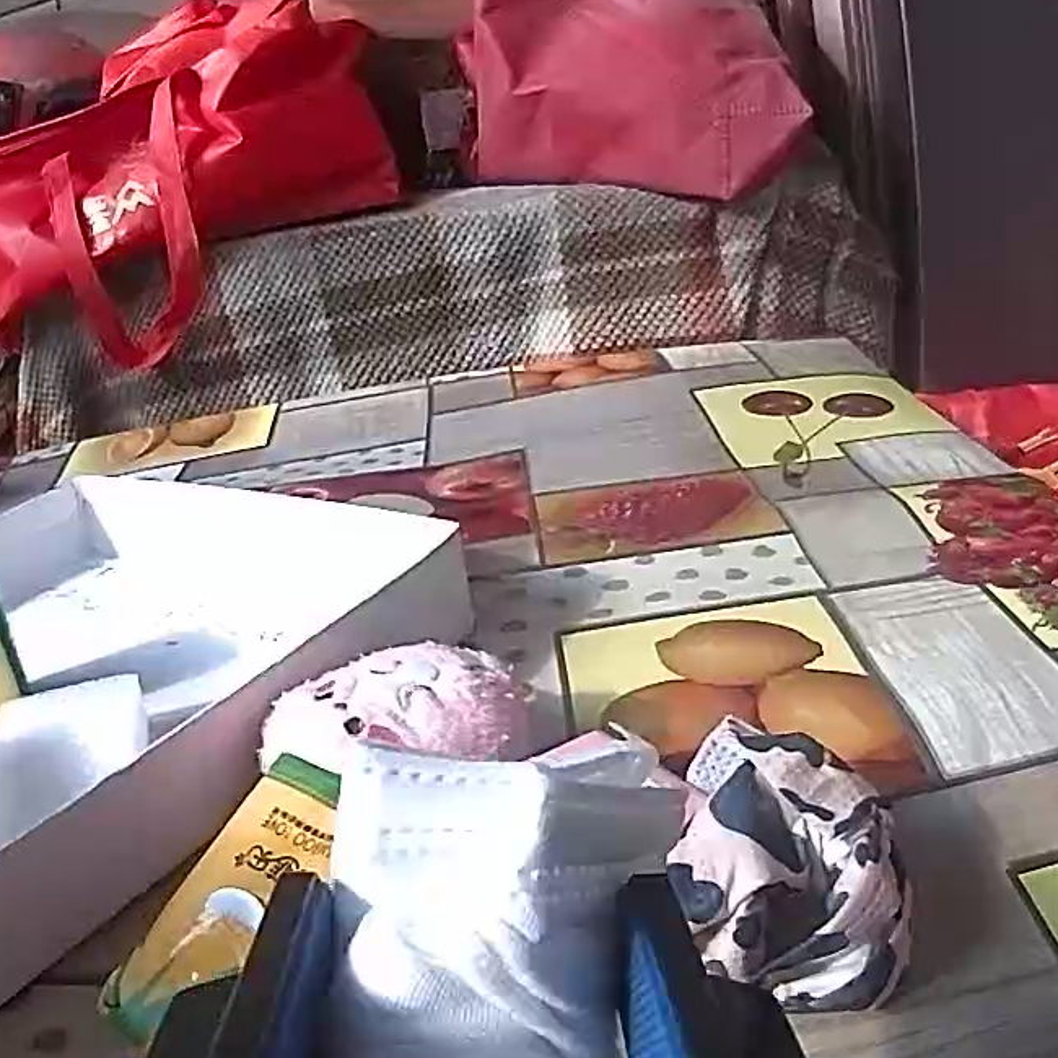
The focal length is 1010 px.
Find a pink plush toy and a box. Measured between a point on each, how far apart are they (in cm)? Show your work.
Pink plush toy: at (445, 702), depth: about 26.1 cm
Box: at (227, 591), depth: about 43.0 cm
Difference across the image: about 10.7 cm
Depth difference = 43.0 - 26.1 = 16.9 cm
Straight-line distance = sqrt(difference across the image^2 + depth difference^2) = sqrt(10.7^2 + 16.9^2) = 20.0 cm
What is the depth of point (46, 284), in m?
0.76
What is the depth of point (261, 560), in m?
0.42
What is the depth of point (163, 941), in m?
0.20
